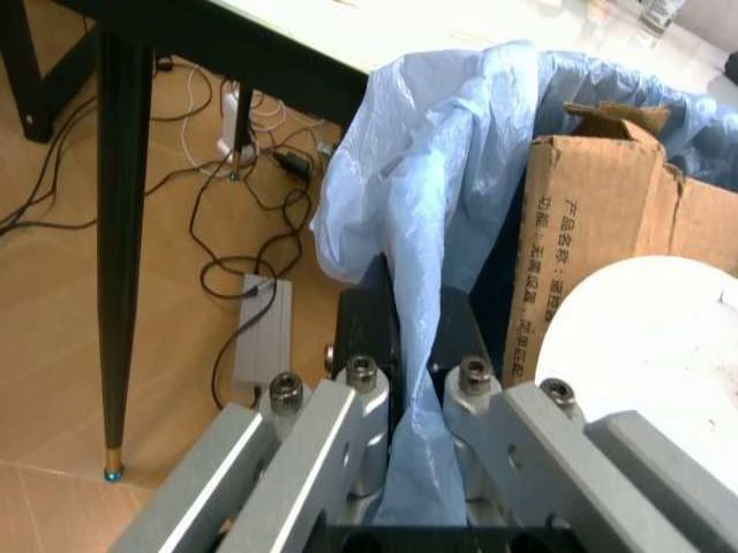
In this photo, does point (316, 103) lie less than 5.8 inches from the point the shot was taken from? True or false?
False
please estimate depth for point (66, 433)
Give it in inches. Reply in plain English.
Point (66, 433) sits about 29.1 inches away.
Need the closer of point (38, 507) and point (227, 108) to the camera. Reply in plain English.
That would be point (38, 507).
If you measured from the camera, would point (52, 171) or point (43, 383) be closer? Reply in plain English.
Point (43, 383), I think.
